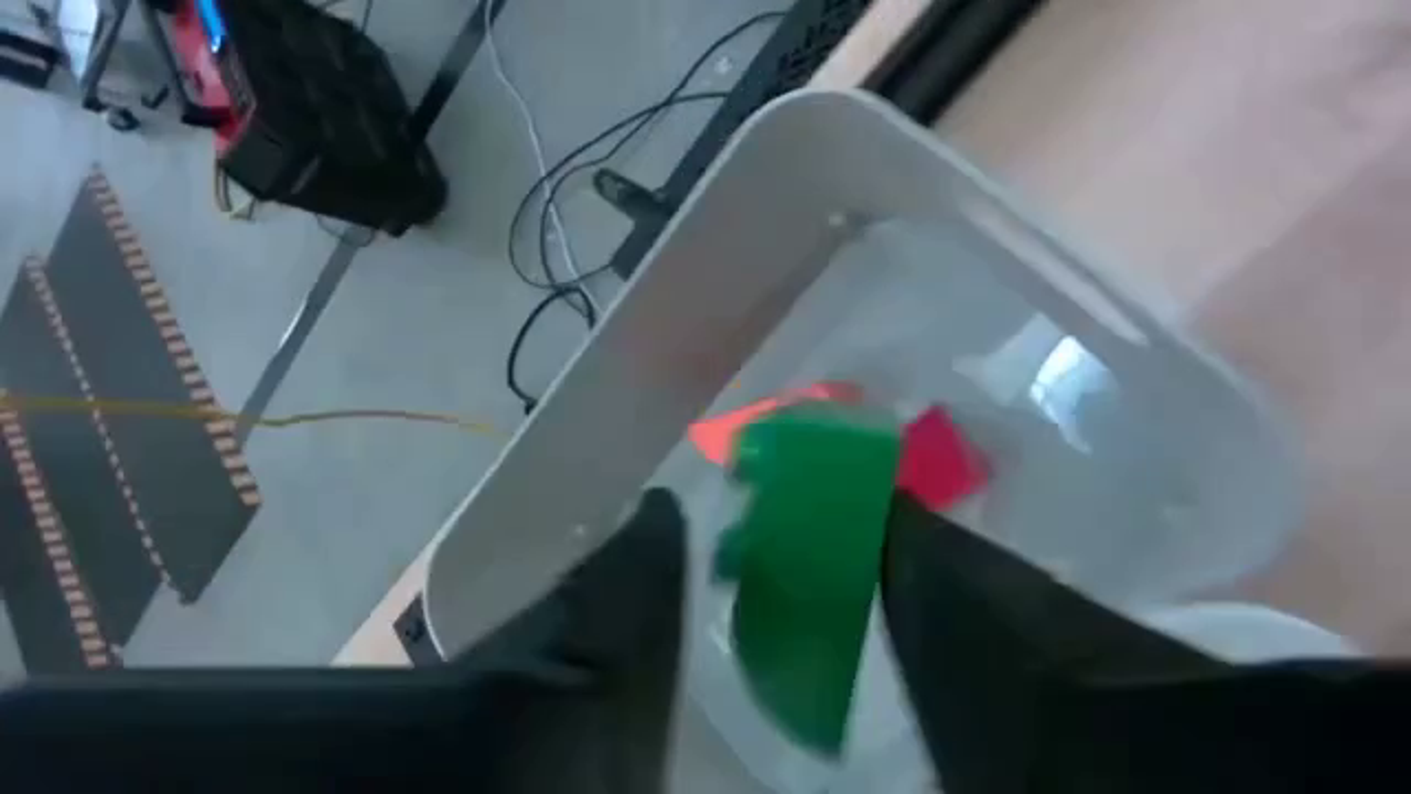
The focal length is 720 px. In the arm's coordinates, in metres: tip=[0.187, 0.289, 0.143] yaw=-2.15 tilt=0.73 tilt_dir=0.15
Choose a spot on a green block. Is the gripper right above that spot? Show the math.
Green block: pixel (810, 572)
Going straight down, the gripper lands at: (778, 527)
Offset right in the picture ≈ 0.010 m
Offset up in the picture ≈ -0.006 m
Picture right, in the arm's axes = (cos(yaw), sin(yaw)) = (cos(-2.15), sin(-2.15)) = (-0.547, -0.837)
Picture up, in the arm's axes = (-sin(yaw), cos(yaw)) = (0.837, -0.547)
Move = offset right × picture right + offset up × picture up = 0.010 × (-0.547, -0.837) + (-0.006) × (0.837, -0.547) = (-0.010, -0.005) m
Goal = tip + move = (0.187, 0.289) + (-0.010, -0.005) = (0.177, 0.284) m
Length of the move = √((-0.010)² + (-0.005)²) = 0.011 m
Lined up (within 0.02 m)? 0.011 < 0.02, so yes
